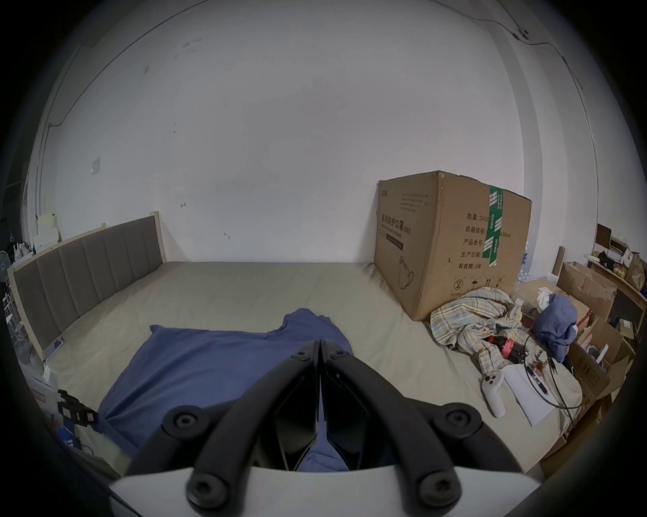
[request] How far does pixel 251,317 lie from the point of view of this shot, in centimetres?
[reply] 61.0
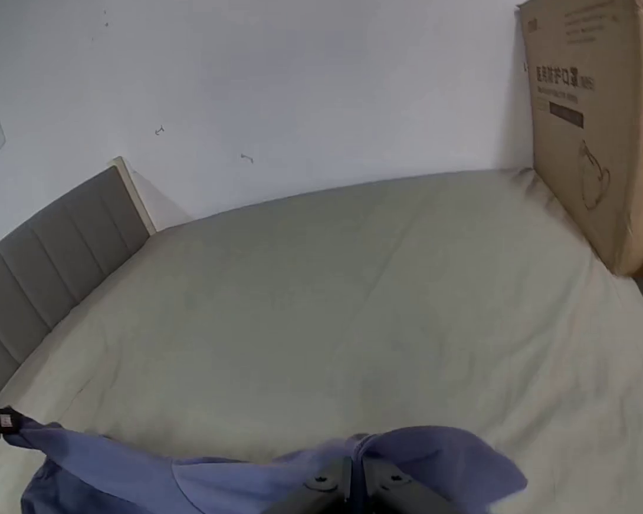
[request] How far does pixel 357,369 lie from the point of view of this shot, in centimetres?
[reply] 39.3
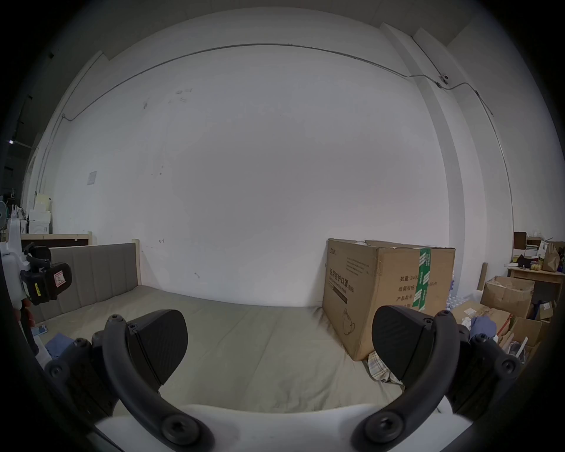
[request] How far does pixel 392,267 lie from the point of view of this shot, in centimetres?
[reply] 52.0
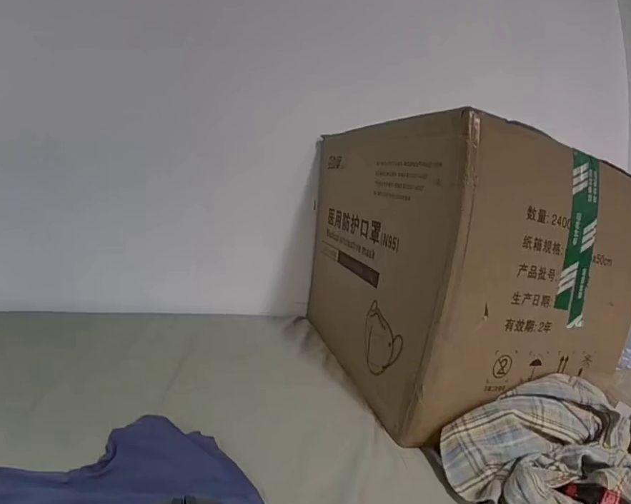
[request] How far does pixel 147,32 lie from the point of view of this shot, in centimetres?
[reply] 90.3
